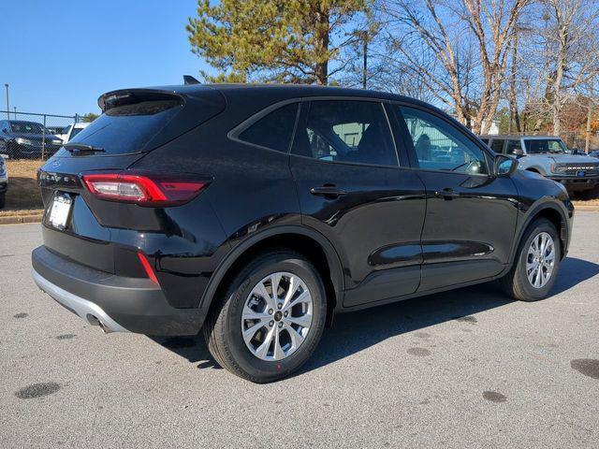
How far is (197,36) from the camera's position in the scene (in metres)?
19.2

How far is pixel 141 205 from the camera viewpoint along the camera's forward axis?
279 cm

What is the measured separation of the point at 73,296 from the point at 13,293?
105 inches

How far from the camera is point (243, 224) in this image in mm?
2998

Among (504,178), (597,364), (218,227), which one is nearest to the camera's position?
(218,227)

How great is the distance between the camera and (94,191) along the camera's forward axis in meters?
2.94

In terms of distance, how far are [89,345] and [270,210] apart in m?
1.82

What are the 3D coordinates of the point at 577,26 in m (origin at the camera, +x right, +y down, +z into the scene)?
(11.63, -8.27, 22.48)

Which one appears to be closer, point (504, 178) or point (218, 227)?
point (218, 227)

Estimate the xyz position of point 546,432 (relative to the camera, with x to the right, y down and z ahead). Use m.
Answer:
(1.26, 1.06, 2.75)

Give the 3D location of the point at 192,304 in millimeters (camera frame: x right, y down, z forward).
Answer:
(-582, 435, 2924)

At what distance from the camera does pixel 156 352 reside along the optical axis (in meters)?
3.75

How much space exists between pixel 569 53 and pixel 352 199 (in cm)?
2375

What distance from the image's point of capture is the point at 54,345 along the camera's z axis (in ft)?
12.7

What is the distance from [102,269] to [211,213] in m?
0.69

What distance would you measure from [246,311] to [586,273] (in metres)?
4.87

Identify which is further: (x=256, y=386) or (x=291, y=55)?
(x=291, y=55)

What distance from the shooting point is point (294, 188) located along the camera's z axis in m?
3.24

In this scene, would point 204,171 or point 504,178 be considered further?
point 504,178

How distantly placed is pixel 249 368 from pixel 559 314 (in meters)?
3.01

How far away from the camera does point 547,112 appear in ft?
86.8

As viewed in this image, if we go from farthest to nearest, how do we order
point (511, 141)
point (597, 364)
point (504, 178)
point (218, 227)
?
point (511, 141)
point (504, 178)
point (597, 364)
point (218, 227)

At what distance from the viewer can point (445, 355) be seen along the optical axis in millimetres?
3746
